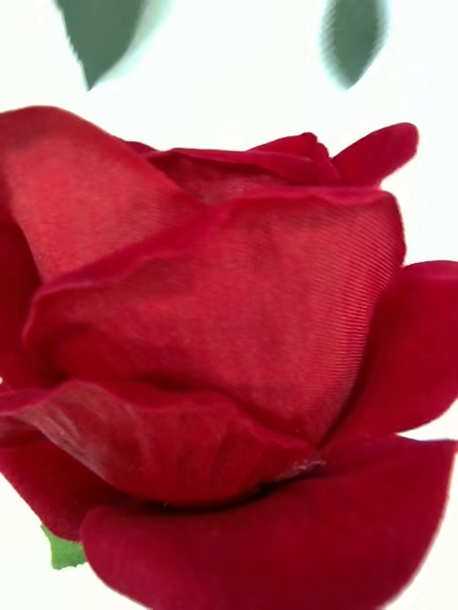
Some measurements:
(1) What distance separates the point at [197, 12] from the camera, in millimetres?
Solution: 178 millimetres.
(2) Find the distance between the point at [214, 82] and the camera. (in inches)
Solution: Estimated at 7.2 inches.
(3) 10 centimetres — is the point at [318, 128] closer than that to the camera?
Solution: No
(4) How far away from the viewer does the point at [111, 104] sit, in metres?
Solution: Roughly 0.191 metres.
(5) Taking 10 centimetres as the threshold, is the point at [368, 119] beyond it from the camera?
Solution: Yes
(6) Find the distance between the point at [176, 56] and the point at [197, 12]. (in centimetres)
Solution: Roughly 2.2 centimetres.
